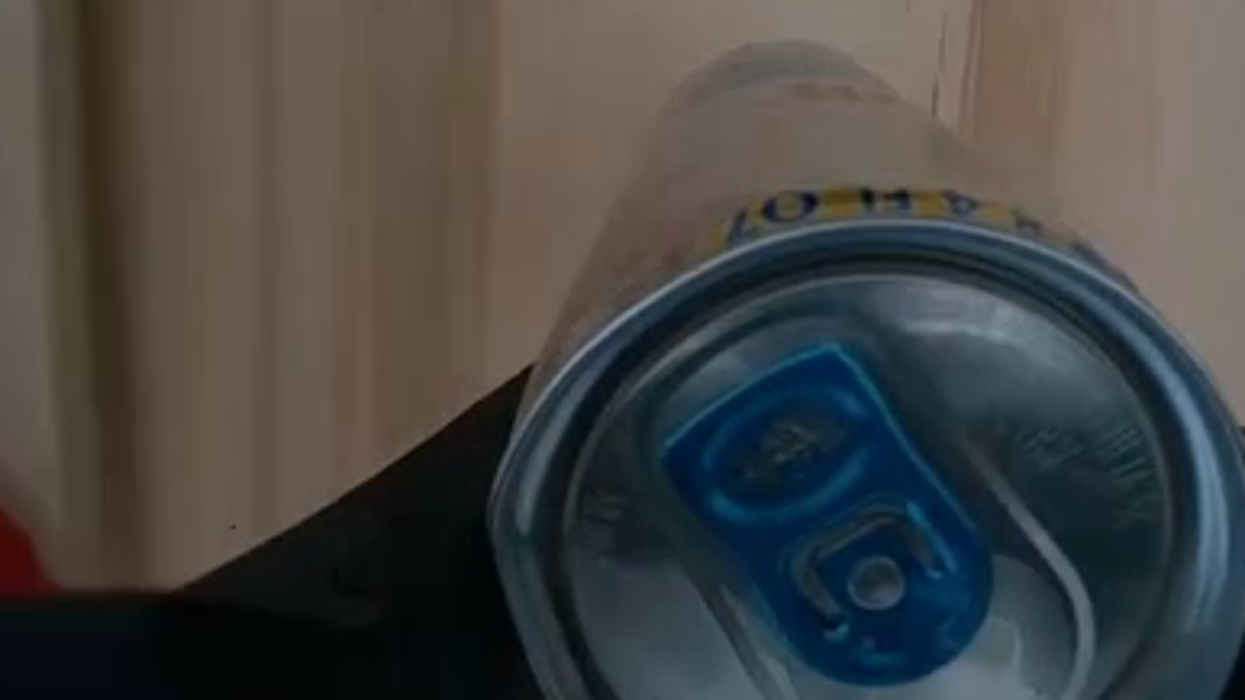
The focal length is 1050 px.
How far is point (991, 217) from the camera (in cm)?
6.7
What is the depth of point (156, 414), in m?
0.240
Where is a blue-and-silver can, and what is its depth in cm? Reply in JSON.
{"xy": [875, 524], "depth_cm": 7.0}
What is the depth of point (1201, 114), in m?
0.250
